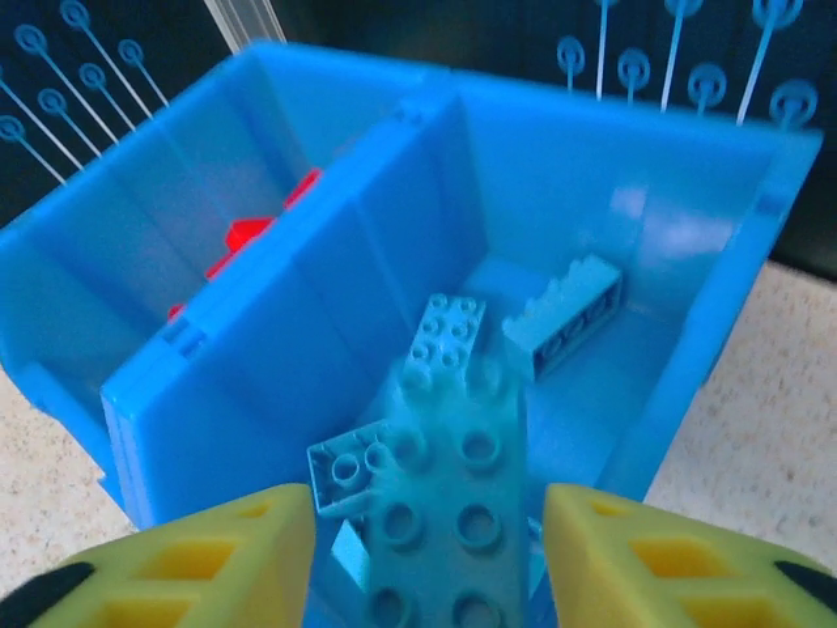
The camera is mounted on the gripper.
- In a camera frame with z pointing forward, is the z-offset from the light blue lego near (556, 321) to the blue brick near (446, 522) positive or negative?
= negative
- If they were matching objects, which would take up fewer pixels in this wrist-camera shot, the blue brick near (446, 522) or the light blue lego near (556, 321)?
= the light blue lego
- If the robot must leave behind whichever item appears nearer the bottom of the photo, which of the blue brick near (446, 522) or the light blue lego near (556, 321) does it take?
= the light blue lego
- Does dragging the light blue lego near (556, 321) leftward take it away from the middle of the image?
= no
